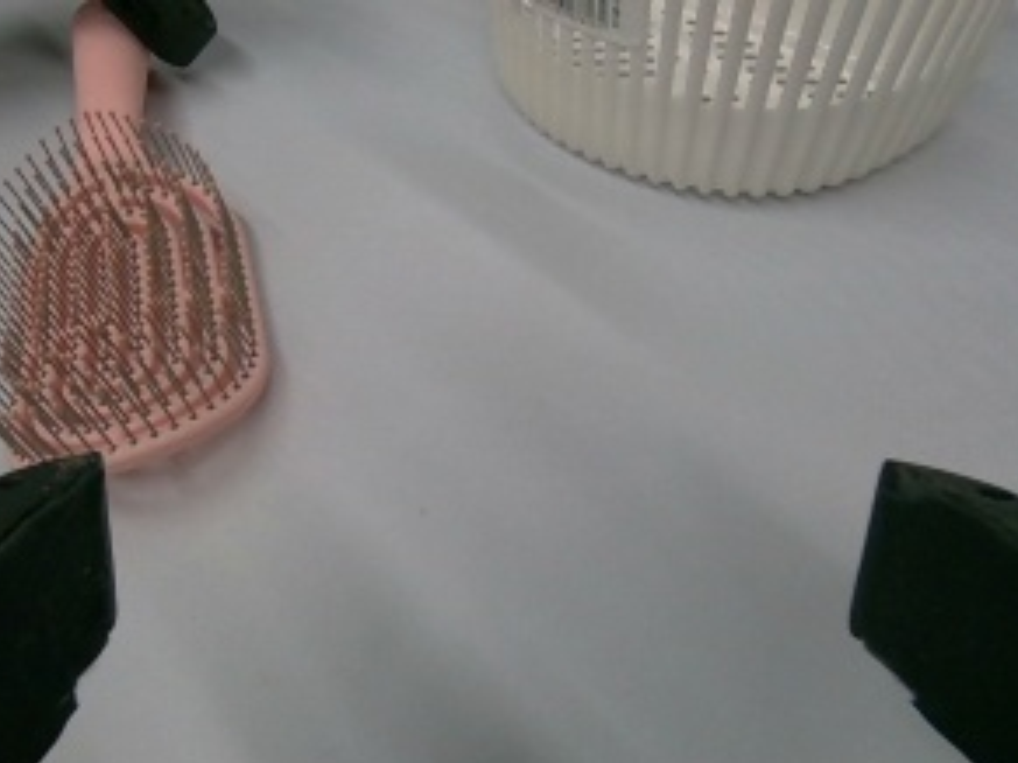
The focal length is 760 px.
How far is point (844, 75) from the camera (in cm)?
18.7
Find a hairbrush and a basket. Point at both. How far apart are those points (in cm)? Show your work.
Hairbrush: at (124, 358), depth ≈ 20.1 cm
Basket: at (729, 96), depth ≈ 19.3 cm
Gap in the image plane ≈ 17.0 cm
Depth gap = 20.1 − 19.3 = 0.8 cm
Distance = √(gap in the image plane² + depth gap²) = √(17.0² + 0.8²) = 17.0 cm
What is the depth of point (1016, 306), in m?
0.184
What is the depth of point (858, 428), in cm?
17.1
